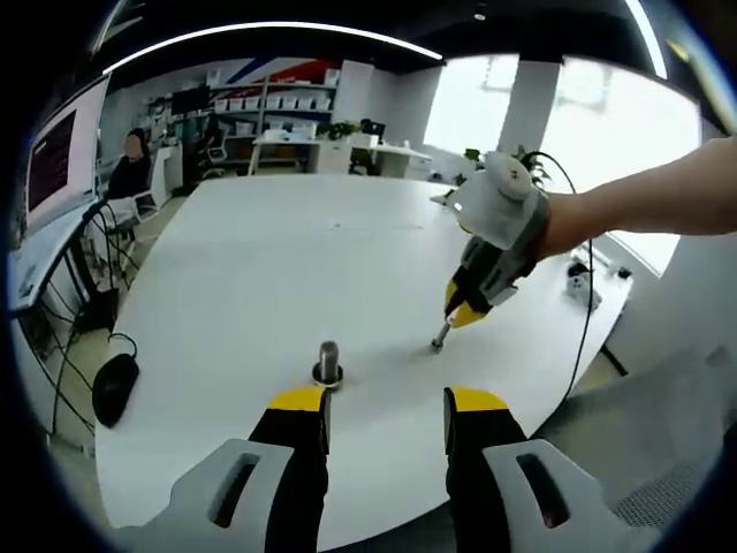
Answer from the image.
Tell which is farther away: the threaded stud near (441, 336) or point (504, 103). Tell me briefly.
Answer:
Point (504, 103) is further.
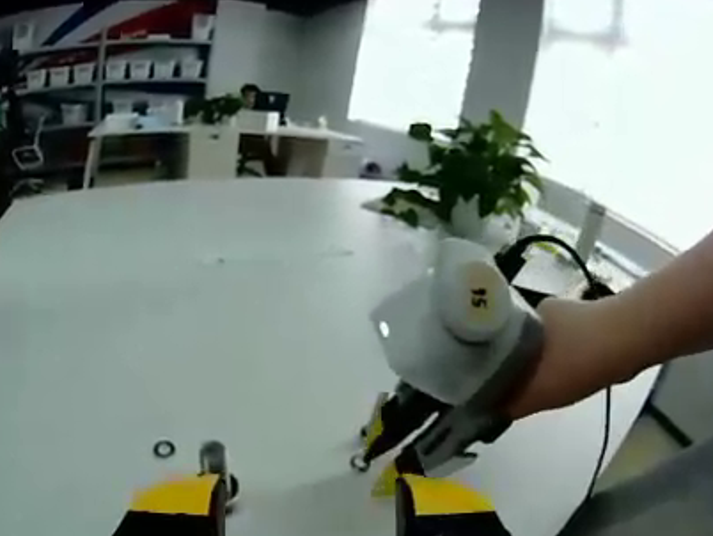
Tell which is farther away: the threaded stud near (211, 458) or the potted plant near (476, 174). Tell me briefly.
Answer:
The potted plant is further.
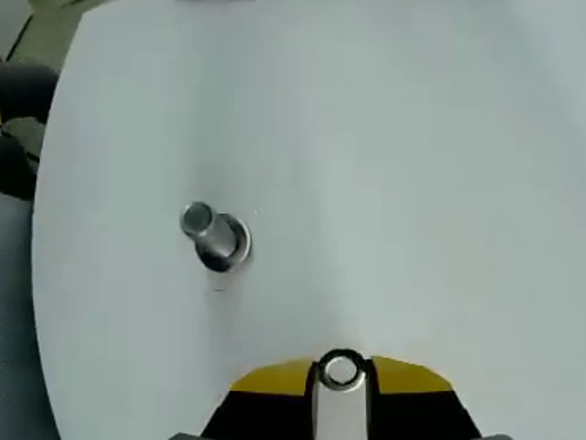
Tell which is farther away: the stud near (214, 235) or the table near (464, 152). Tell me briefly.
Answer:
The table is further.
